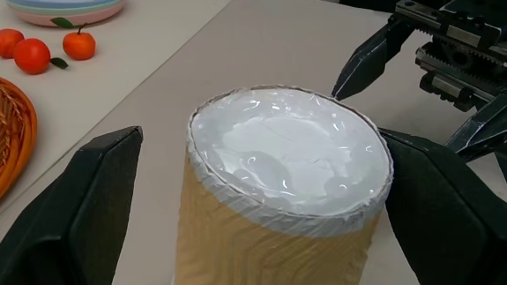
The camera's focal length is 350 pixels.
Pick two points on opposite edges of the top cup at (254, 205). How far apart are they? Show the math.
True size ~ 5.0 cm
Opposite edges: (181, 198), (378, 219)
Size in pixels = sqrt((378 - 181)**2 + (219 - 198)**2) = 198 px
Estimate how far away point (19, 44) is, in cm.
39.9
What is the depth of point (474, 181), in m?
0.067
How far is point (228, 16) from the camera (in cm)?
60.1
